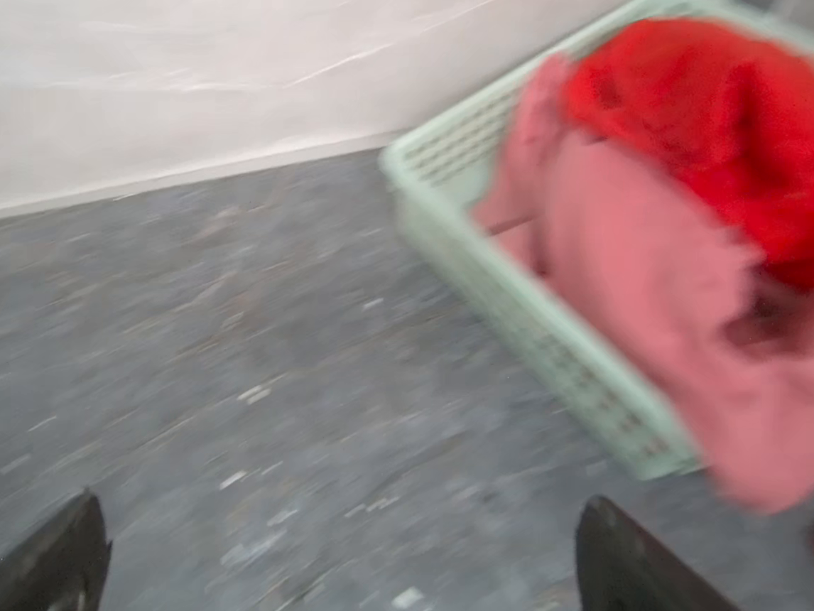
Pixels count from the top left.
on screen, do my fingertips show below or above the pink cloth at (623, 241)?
below

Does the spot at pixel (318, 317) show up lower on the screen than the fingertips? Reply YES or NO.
NO

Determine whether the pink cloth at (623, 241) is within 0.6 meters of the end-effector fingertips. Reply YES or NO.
YES

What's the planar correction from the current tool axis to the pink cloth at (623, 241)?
right 0.163 meters; down 0.036 meters

